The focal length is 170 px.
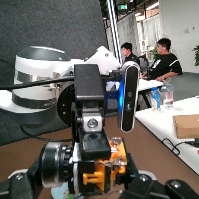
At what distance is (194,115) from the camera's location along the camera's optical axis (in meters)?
1.011

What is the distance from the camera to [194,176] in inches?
26.06

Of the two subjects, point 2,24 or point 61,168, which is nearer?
point 61,168

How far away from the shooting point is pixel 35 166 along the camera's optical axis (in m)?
0.125

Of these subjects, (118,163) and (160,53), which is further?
(160,53)

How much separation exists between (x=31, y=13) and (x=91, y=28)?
42.2 centimetres

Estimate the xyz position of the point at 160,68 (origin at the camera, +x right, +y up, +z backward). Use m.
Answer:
(1.041, 0.532, -2.855)

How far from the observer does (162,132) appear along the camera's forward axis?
1010mm

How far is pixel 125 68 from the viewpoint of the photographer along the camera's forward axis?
0.203 metres

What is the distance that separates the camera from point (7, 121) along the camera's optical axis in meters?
1.257

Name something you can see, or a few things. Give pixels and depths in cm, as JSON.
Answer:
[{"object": "switch", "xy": [104, 169], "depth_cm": 11.6}]

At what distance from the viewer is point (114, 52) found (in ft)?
4.034

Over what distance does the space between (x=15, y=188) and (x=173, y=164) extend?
2.586ft

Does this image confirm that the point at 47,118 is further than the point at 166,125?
No

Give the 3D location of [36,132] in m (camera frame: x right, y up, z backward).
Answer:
(-0.500, -0.262, -1.309)

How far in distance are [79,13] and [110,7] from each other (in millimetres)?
226

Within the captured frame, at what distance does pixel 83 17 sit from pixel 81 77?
119.0 centimetres

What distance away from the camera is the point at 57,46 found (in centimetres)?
121.6
